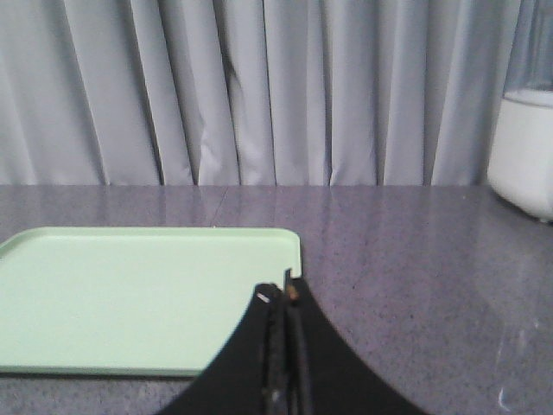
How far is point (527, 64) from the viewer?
27.45 inches

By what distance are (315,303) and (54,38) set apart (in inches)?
31.36

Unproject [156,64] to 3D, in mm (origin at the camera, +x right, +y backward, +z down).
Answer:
(-201, -734, -228)

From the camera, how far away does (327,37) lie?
717mm

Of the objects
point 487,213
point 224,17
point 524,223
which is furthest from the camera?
point 224,17

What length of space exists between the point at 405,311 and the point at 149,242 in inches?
12.91

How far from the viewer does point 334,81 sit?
732 mm

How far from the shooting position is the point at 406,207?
68.9cm

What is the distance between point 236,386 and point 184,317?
35.9 cm

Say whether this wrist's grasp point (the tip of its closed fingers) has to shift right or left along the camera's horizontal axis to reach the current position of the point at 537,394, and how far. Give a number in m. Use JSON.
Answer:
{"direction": "right", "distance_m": 0.192}

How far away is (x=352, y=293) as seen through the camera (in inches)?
17.68

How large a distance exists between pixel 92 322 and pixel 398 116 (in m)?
0.580

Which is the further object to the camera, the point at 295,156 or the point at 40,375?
the point at 295,156

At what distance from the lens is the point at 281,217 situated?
2.137 ft

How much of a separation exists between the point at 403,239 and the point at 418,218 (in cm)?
8.9

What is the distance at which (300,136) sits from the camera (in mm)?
783

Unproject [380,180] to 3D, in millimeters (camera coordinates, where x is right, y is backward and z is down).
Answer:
(202, -804, -33)

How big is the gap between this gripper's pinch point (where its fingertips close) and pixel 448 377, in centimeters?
27.7

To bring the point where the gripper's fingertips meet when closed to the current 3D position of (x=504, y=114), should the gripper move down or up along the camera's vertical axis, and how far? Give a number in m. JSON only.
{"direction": "up", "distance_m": 0.157}

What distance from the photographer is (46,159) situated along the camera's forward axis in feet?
2.654

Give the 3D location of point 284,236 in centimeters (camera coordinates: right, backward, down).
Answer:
(1.5, -56.7, 5.2)

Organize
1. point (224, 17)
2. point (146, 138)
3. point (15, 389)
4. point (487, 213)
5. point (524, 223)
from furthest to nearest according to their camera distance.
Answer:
point (146, 138), point (224, 17), point (487, 213), point (524, 223), point (15, 389)

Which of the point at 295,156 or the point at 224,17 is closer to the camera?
the point at 224,17

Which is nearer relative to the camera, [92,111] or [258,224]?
[258,224]

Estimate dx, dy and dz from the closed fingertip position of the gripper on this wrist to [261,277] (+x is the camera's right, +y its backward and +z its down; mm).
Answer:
(-17, -361, 57)

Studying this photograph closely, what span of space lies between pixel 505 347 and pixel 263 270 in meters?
0.248

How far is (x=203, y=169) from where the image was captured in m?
0.808
